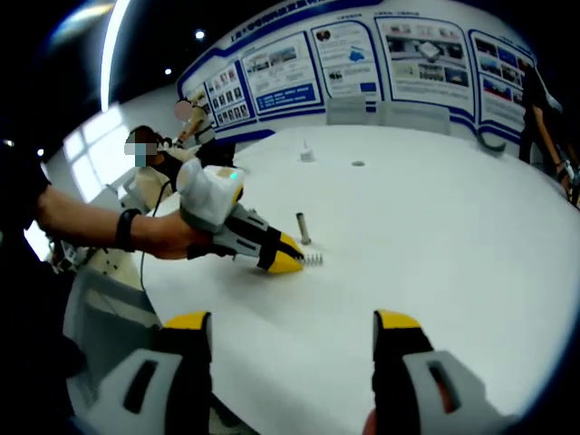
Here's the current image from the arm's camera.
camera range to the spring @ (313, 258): 279 millimetres
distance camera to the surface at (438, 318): 156 millimetres
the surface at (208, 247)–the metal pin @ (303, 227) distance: 141 millimetres
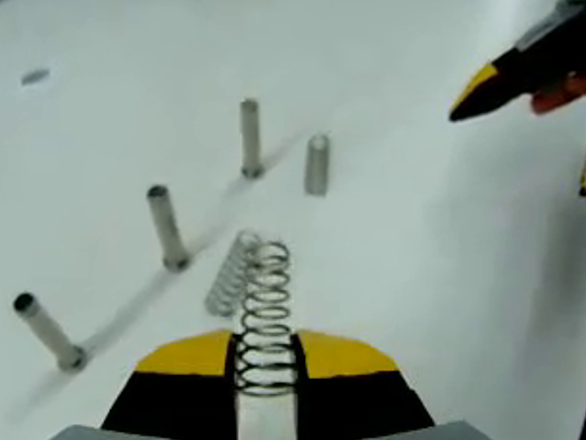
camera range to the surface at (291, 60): 421 millimetres
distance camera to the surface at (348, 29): 490 millimetres
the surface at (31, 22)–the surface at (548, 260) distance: 804 millimetres
